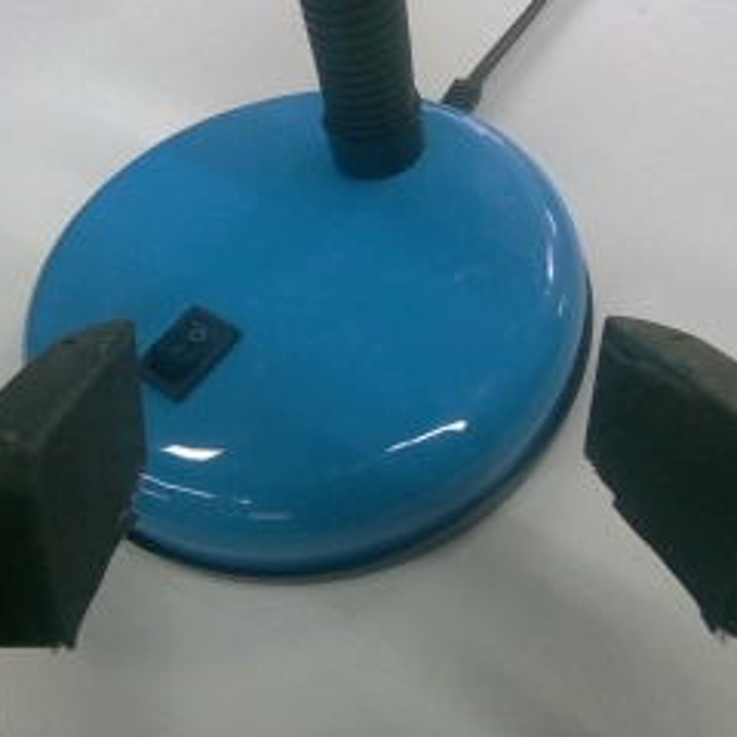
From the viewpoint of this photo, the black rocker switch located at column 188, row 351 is 0.147 m away.
